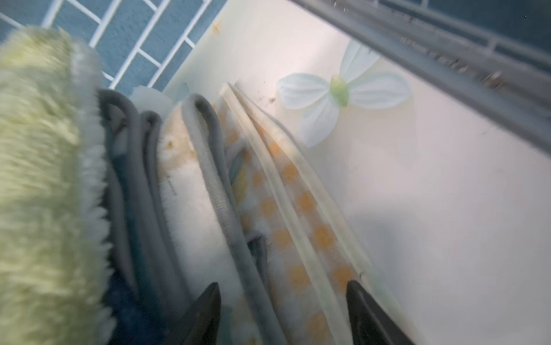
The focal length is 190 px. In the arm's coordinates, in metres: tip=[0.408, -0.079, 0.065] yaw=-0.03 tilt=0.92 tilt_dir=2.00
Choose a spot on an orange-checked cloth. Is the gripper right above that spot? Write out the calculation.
Orange-checked cloth: at (283, 209)
Where the gripper would land: (311, 278)
Error right in the image ≈ -0.021 m
Error up in the image ≈ 0.045 m
Image right, in the arm's axes = (cos(yaw), sin(yaw)) = (cos(-0.03), sin(-0.03)) = (1.000, -0.030)
Image up, in the arm's axes = (-sin(yaw), cos(yaw)) = (0.030, 1.000)
Move = error right × image right + error up × image up = -0.021 × (1.000, -0.030) + 0.045 × (0.030, 1.000) = (-0.020, 0.046) m
Target = tip + move = (0.408, -0.079) + (-0.020, 0.046) = (0.388, -0.033) m
Length of the move = √((-0.020)² + 0.046²) = 0.050 m
Lined up (within 0.02 m)? 0.050 ≥ 0.02, so no
